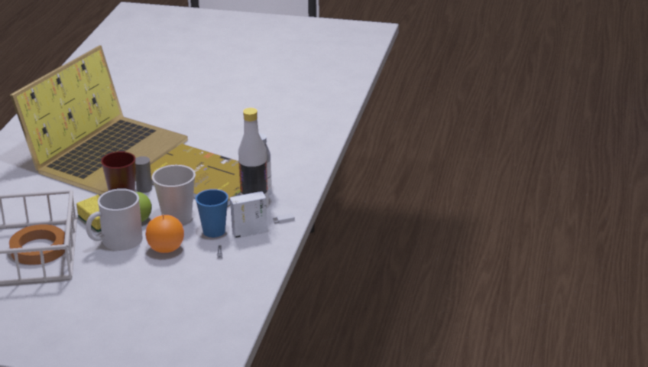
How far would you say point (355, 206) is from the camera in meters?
4.277

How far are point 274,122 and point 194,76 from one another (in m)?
0.342

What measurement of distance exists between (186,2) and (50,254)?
3.311 m

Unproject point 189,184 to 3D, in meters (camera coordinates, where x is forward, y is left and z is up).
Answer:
(2.692, 0.281, -0.002)

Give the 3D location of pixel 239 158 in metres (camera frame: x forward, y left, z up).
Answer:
(2.730, 0.178, 0.052)

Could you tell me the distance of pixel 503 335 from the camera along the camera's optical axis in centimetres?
367.0

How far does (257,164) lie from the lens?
2722 millimetres

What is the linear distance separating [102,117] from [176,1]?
2794 mm

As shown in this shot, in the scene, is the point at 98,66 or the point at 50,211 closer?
the point at 50,211

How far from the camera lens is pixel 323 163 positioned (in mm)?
2959

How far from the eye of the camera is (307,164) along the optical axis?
295.4cm

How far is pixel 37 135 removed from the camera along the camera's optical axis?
115.05 inches

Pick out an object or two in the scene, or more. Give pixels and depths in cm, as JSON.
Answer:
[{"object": "laptop", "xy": [83, 123], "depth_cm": 304.0}]

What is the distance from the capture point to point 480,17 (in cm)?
559.5

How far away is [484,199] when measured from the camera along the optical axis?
4306 millimetres

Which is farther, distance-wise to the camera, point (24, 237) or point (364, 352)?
point (364, 352)

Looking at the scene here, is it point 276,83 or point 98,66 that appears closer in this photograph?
point 98,66

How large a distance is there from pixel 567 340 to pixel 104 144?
57.16 inches
